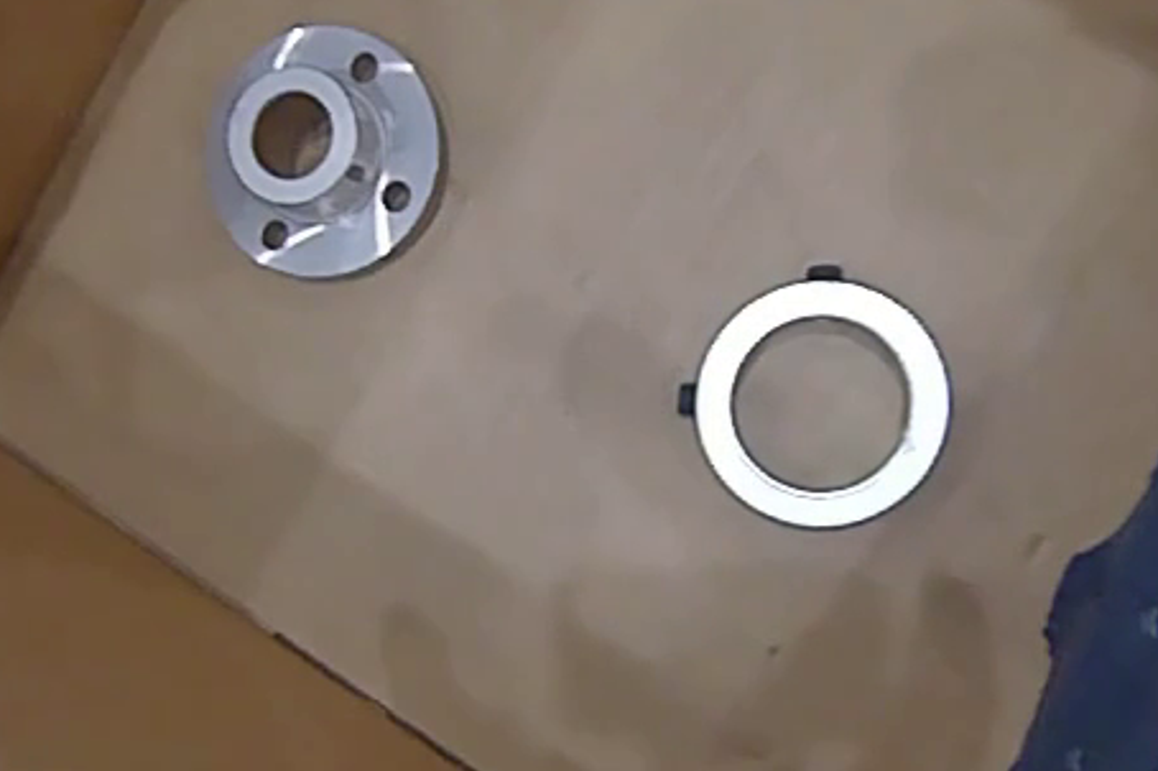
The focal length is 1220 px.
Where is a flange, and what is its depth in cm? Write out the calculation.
Pixel: (325, 146)
Opposite edges: (325, 24), (325, 276)
Span in pixels = 276 - 24 = 252 px
True span ≈ 5.7 cm
Depth = focal length × true span / span in pixels = 1220 × 5.7 / 252 = 27.6 cm
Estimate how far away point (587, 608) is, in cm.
27.0
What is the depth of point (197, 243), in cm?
28.8
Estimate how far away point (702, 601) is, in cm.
26.4
